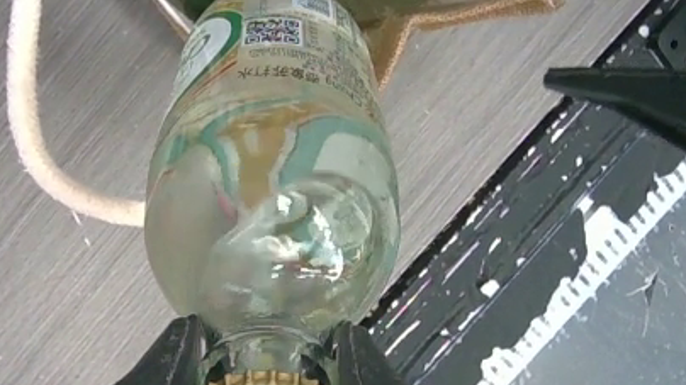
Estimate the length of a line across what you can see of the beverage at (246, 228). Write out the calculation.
Actual size ≈ 5.9 cm
Edge pixels: (146, 228), (398, 228)
Size in the image = 398 − 146 = 252 px
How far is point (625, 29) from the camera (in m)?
0.482
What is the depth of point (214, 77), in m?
0.166
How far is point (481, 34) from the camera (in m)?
0.454
